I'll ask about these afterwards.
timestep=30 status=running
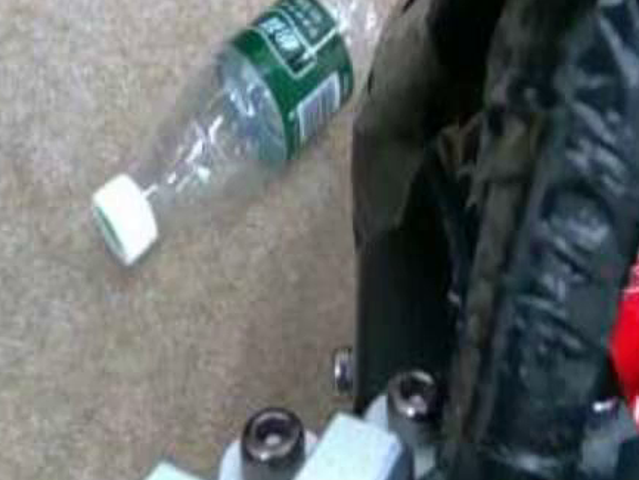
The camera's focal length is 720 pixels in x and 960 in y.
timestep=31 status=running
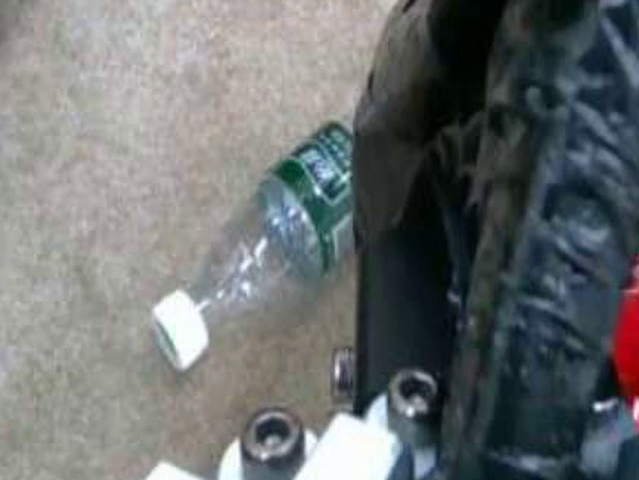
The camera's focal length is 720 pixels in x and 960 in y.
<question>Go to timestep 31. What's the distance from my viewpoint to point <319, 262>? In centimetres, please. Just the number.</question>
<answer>44.6</answer>
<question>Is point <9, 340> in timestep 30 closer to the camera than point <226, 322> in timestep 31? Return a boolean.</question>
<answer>true</answer>
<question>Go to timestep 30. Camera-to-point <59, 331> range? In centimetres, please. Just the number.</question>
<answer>38.0</answer>
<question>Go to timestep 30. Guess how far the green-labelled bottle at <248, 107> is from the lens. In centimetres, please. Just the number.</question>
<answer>39.0</answer>
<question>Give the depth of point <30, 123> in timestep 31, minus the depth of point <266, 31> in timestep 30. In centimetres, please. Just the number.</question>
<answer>8.4</answer>
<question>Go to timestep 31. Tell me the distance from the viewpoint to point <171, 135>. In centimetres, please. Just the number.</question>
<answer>50.3</answer>
